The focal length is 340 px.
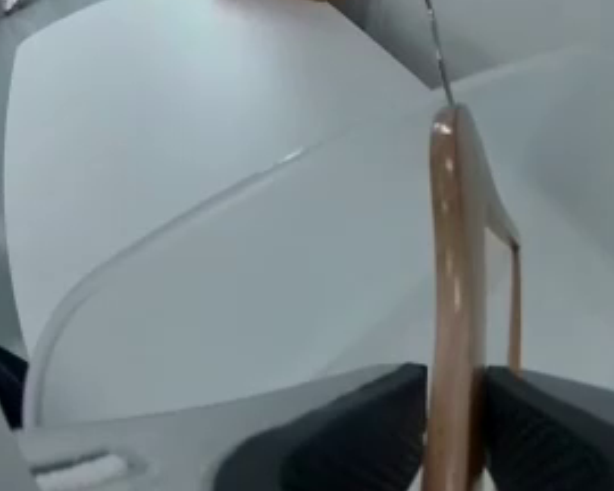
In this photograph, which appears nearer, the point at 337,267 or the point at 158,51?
the point at 337,267

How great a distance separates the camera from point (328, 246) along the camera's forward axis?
0.383 metres

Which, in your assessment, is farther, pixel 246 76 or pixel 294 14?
pixel 294 14

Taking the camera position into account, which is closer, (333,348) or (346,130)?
(333,348)

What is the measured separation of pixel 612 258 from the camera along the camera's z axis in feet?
1.186

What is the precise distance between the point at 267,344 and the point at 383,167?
245 millimetres

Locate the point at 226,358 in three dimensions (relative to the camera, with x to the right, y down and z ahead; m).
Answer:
(-0.079, 0.105, 0.343)

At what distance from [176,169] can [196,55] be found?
0.753ft

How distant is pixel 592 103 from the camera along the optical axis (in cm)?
33.9

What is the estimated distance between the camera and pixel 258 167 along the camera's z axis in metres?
0.435

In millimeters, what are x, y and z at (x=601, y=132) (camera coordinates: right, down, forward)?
(411, -161, 349)

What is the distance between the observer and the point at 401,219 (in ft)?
1.277

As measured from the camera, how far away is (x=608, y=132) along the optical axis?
1.114 ft

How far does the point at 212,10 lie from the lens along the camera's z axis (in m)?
0.603

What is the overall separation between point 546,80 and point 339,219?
0.378 metres

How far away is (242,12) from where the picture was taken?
1.945ft

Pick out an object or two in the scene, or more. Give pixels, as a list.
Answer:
- thin metal hook (430, 12)

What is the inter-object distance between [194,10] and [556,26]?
2.114 ft
